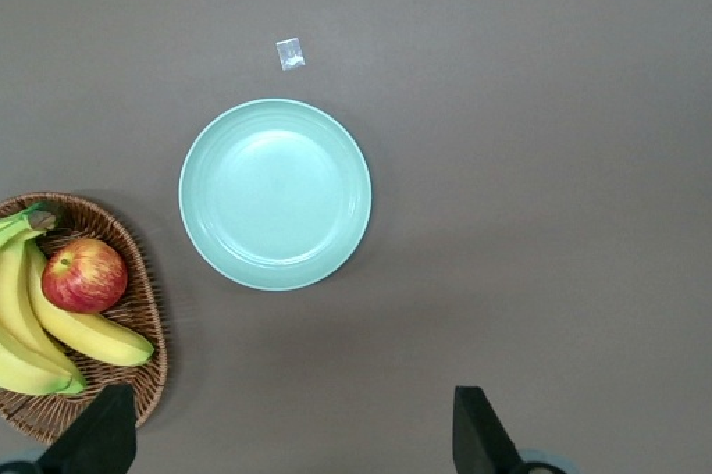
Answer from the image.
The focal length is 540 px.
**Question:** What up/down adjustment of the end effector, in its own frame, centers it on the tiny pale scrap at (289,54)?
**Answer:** For the arm to point straight at the tiny pale scrap at (289,54), its up/down shift in gripper coordinates is 17.1 cm up.

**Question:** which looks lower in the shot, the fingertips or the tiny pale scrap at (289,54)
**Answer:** The fingertips are lower in the shot.

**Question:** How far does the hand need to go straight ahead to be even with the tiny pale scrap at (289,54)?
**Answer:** The forward offset of the tiny pale scrap at (289,54) from the gripper's fingertips along the gripper's axis is 41.4 cm.

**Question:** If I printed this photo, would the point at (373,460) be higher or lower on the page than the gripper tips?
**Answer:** The point at (373,460) is lower in the photo.

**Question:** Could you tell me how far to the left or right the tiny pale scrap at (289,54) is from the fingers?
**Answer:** The lateral offset of the tiny pale scrap at (289,54) from the gripper fingertips is 3.2 cm left.

